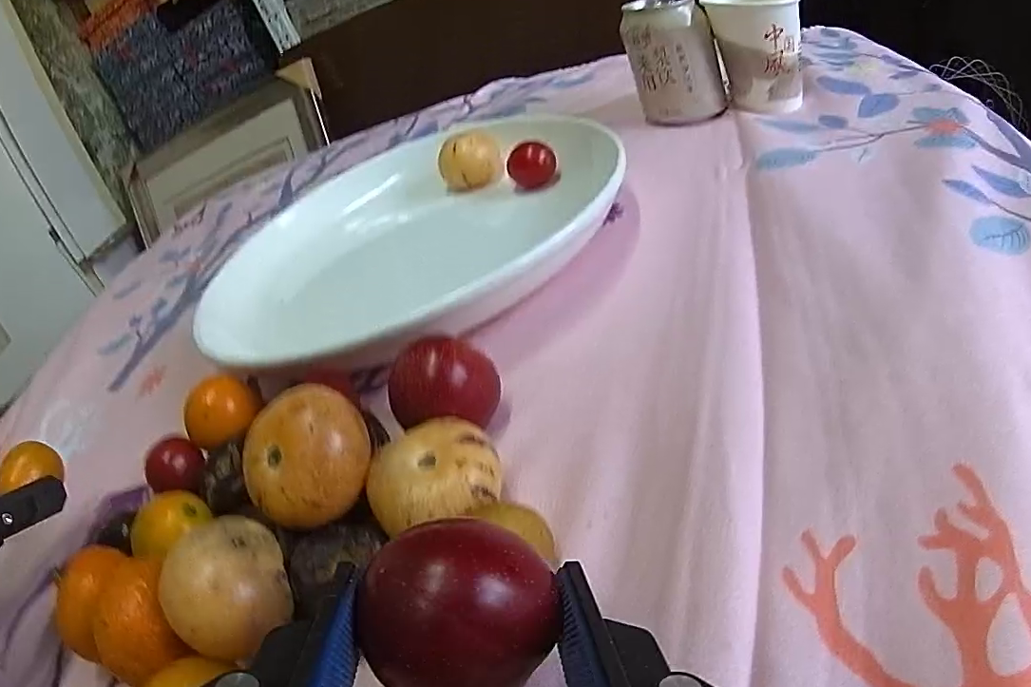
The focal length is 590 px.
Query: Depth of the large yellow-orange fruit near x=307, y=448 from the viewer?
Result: 16.5cm
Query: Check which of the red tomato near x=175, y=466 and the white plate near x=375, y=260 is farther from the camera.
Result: the white plate
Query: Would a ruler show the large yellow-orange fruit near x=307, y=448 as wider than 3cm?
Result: yes
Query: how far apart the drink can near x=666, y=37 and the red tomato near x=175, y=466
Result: 38.4cm
